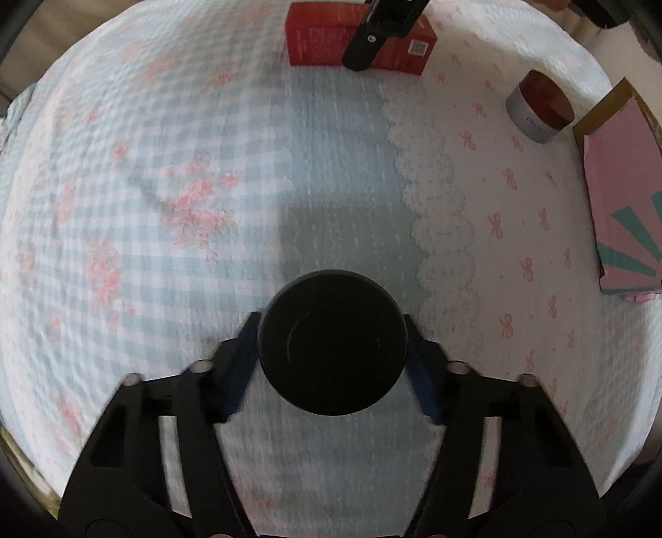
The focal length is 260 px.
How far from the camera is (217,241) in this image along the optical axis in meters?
0.118

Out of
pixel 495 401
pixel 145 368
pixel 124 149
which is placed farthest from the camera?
pixel 124 149

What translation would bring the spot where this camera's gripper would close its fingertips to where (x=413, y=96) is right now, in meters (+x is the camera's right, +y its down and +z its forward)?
(0.055, -0.139, 0.007)

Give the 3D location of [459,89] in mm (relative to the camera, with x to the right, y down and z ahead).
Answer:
(95, -123, 141)

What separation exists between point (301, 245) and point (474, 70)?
0.207 m

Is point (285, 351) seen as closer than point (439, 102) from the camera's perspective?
Yes

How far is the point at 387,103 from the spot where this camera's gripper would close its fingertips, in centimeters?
13.3

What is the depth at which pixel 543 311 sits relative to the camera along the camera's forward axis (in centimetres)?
11.4

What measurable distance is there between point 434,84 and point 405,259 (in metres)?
0.131

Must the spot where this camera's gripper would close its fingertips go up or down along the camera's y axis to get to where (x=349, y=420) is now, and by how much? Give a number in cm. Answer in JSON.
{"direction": "down", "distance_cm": 4.5}

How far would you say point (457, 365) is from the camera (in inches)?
3.07

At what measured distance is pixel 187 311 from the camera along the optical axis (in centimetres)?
11.2

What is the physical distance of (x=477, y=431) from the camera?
4.8 centimetres

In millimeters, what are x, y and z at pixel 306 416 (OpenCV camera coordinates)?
(-12, 78, 105)

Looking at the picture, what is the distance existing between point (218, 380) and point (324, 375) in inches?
1.46

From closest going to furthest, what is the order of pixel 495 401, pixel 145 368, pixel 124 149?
1. pixel 495 401
2. pixel 145 368
3. pixel 124 149

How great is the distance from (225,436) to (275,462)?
0.030m

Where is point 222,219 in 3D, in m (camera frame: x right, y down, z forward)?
(-0.055, -0.018, 0.120)

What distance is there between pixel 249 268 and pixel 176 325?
50mm

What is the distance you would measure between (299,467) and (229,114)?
206mm

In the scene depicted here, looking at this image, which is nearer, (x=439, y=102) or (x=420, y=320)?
(x=420, y=320)

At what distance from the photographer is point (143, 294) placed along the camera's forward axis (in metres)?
0.112

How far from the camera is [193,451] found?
42mm

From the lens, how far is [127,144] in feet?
0.413

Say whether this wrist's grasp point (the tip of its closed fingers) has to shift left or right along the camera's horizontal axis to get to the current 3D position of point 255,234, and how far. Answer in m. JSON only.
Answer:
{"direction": "left", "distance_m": 0.036}

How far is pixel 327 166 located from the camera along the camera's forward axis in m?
0.125

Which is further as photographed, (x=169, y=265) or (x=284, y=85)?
(x=284, y=85)
